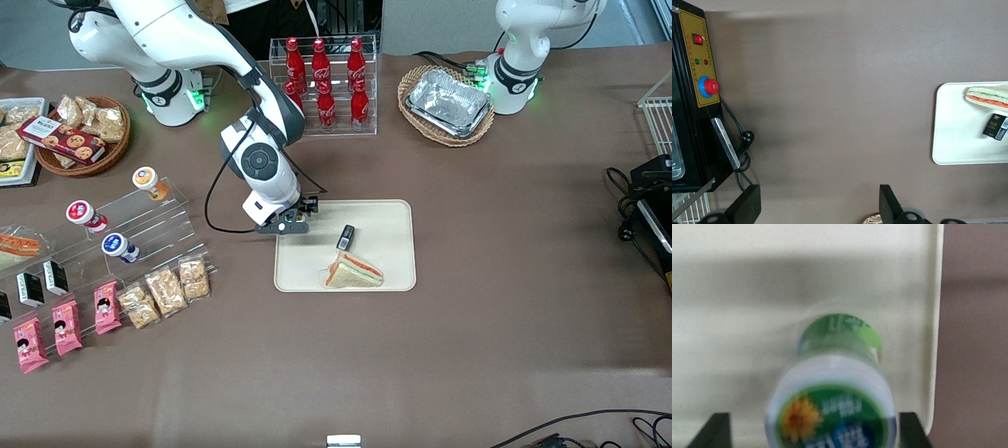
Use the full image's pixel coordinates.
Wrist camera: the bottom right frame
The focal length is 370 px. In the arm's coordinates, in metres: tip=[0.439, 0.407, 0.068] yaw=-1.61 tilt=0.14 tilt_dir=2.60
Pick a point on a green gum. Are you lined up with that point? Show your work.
Green gum: pixel (832, 420)
Spot straight below the gripper: (817, 422)
Offset right in the picture ≈ 0.008 m
Offset up in the picture ≈ 0.005 m
Picture right, in the arm's axes = (cos(yaw), sin(yaw)) = (cos(-1.61), sin(-1.61)) = (-0.039, -0.999)
Picture up, in the arm's axes = (-sin(yaw), cos(yaw)) = (0.999, -0.039)
Move = offset right × picture right + offset up × picture up = 0.008 × (-0.039, -0.999) + 0.005 × (0.999, -0.039) = (0.005, -0.008) m
Target = tip + move = (0.439, 0.407) + (0.005, -0.008) = (0.444, 0.399) m
Distance to move = √(0.005² + (-0.008)²) = 0.009 m
Lined up (within 0.02 m)? 0.009 < 0.02, so yes
